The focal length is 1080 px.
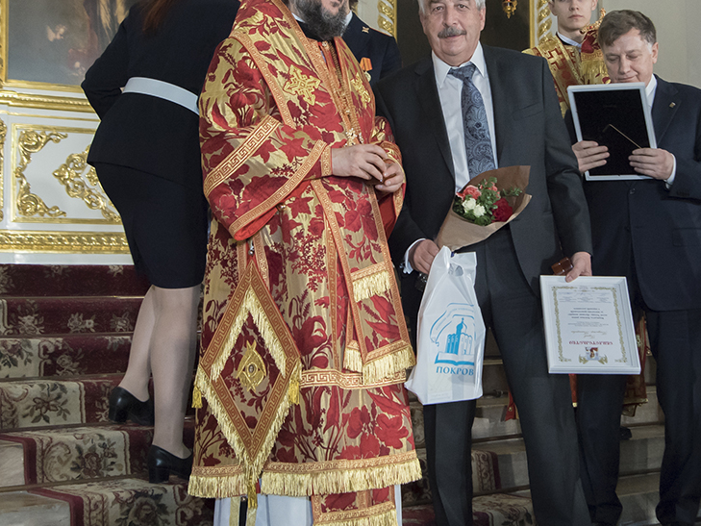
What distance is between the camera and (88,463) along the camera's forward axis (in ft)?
12.1

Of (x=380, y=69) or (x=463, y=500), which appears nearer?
(x=463, y=500)

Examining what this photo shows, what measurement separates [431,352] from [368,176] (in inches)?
20.7

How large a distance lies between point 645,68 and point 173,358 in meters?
1.88

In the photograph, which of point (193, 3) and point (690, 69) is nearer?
point (193, 3)

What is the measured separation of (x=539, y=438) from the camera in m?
3.20

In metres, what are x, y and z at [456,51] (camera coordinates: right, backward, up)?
(0.32, -3.27, 0.64)

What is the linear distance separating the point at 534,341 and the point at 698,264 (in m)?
0.81

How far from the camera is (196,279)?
3.51 metres

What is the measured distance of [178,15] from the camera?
3521 millimetres

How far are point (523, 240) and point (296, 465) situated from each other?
0.98 m

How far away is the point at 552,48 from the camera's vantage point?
4.55m

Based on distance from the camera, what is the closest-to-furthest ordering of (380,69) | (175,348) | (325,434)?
(325,434), (175,348), (380,69)

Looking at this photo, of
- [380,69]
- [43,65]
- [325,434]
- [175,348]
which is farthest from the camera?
[43,65]

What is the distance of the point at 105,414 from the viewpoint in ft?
13.5

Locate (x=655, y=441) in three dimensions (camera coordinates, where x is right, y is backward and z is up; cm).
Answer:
(134, -468, -79)

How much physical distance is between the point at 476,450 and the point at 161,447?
4.45 feet

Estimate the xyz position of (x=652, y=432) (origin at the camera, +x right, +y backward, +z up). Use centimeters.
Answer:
(139, -491, -78)

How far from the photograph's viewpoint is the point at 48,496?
3386 mm

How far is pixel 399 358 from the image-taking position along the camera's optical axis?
3016 millimetres

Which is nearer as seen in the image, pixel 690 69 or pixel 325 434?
pixel 325 434

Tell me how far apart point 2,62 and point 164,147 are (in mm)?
4247

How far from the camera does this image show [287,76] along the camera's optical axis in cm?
297
